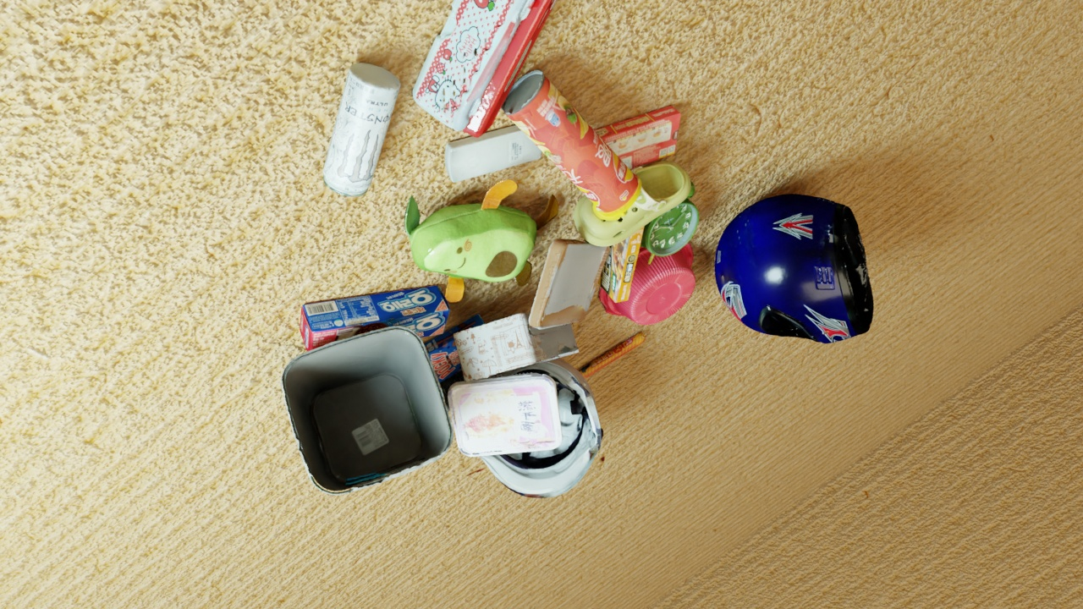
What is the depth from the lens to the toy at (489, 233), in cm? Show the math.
Opposite edges: (405, 215), (556, 215)
True size parallel to the image plane ≈ 21.1 cm
Size in the image = 556 − 405 = 151 px
Focal length ≈ 780 px
Depth = focal length × true size ÷ size in the image = 780 × 21.1 ÷ 151 = 109.0 cm
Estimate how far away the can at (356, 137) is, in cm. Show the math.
Opposite edges: (377, 66), (340, 194)
True size parallel to the image plane ≈ 15.3 cm
Size in the image = √((377 − 340)² + (194 − 66)²) = 133 px
Depth = focal length × true size ÷ size in the image = 780 × 15.3 ÷ 133 = 89.7 cm
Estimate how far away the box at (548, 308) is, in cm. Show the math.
Opposite edges: (467, 380), (606, 248)
True size parallel to the image plane ≈ 29.1 cm
Size in the image = √((606 − 467)² + (380 − 248)²) = 192 px
Depth = focal length × true size ÷ size in the image = 780 × 29.1 ÷ 192 = 118.2 cm
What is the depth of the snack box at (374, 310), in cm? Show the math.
Opposite edges: (300, 327), (448, 309)
True size parallel to the image plane ≈ 21.5 cm
Size in the image = √((448 − 300)² + (327 − 309)²) = 149 px
Depth = focal length × true size ÷ size in the image = 780 × 21.5 ÷ 149 = 112.6 cm
